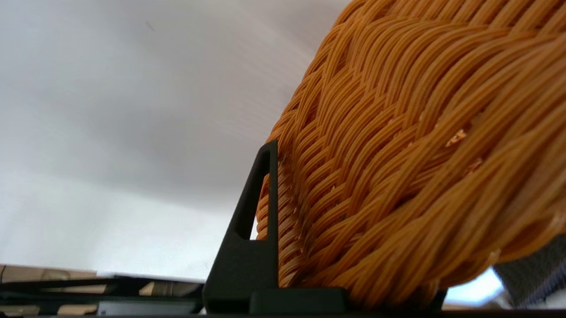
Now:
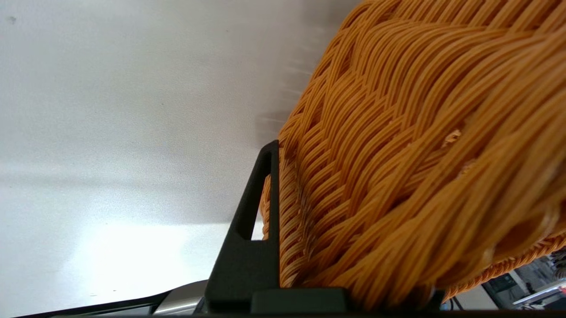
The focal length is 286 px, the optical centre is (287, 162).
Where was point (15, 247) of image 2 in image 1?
[194, 199]
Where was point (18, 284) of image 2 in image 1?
[164, 237]
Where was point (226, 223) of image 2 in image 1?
hidden
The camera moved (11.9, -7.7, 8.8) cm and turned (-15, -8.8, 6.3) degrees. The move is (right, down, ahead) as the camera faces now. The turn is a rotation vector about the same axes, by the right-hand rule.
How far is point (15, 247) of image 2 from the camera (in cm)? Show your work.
Same point in image 1: (194, 199)
Lens distortion: small
With the camera's turn undone = (194, 199) rotated by (15, 8.8, -6.3) degrees = (241, 131)
Shift in x = 241 - 15 = 226 px
Pixels from centre = 241 - 287 = -46 px
Depth = (focal length * move right - pixels from centre * move ahead) / shift = (286 * 11.9 - (-46) * 8.8) / 226 = (3403.4 - (-404.8)) / 226 = 3808.2 / 226 = 16.9 cm
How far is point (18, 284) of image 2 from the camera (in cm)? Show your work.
Same point in image 1: (164, 237)
Lens distortion: small
With the camera's turn undone = (164, 237) rotated by (15, 8.8, -6.3) degrees = (221, 168)
Shift in x = 221 - 18 = 203 px
Pixels from centre = 221 - 287 = -66 px
Depth = (focal length * move right - pixels from centre * move ahead) / shift = (286 * 11.9 - (-66) * 8.8) / 203 = (3403.4 - (-580.8)) / 203 = 3984.2 / 203 = 19.6 cm
